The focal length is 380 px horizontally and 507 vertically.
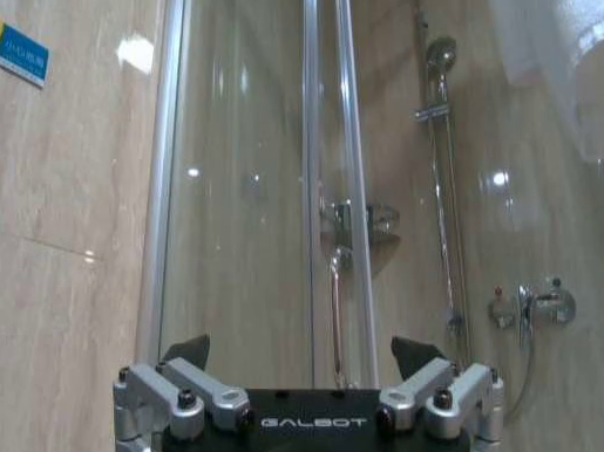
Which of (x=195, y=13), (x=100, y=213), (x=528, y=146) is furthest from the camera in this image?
(x=528, y=146)

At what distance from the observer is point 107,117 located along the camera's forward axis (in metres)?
0.76

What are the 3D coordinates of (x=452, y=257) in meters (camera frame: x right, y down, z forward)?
(0.504, 0.077, 1.314)

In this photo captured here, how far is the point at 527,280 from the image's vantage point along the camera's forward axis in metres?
1.17

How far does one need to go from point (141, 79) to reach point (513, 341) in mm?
1154

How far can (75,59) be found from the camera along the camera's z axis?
2.367 feet

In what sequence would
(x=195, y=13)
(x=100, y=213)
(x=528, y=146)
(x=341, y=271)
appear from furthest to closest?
(x=528, y=146) > (x=195, y=13) > (x=100, y=213) > (x=341, y=271)

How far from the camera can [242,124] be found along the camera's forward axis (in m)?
0.77

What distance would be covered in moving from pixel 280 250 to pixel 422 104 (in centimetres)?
106.5

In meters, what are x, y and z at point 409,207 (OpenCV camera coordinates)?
(0.400, -0.053, 1.448)

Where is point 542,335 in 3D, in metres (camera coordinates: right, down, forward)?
(0.680, 0.233, 1.115)

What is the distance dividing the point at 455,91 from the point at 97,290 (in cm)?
128.2

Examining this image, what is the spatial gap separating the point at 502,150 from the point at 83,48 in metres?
1.23

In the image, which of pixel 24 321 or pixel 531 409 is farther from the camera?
pixel 531 409

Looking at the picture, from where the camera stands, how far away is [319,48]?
0.68 metres

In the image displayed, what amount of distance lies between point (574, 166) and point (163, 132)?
1138mm

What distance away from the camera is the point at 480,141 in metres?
1.33

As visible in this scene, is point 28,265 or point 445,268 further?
point 445,268

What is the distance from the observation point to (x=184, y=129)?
0.87 m

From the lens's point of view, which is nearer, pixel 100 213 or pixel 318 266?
pixel 318 266

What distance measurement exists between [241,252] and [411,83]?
112.0 cm

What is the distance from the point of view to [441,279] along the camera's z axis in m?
1.32

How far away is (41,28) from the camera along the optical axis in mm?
676
